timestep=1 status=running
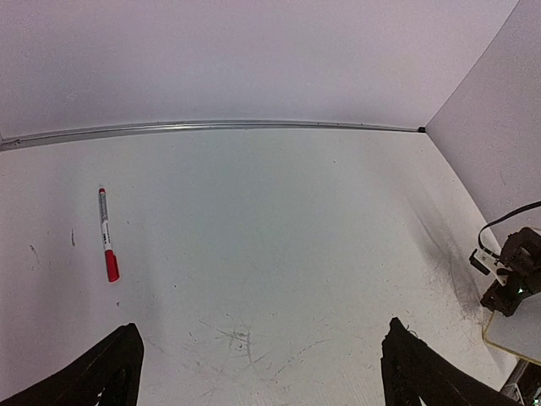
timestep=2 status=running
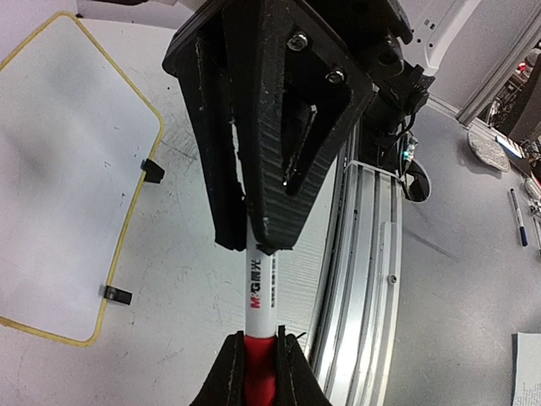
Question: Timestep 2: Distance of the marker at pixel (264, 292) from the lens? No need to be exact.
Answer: 8 centimetres

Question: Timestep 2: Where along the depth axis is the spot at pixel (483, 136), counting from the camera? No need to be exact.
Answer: 57 centimetres

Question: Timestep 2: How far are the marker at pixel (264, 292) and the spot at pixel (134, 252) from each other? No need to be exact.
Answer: 27 centimetres

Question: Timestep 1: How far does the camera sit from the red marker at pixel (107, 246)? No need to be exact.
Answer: 34 centimetres

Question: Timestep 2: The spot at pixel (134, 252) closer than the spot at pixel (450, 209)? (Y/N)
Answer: Y

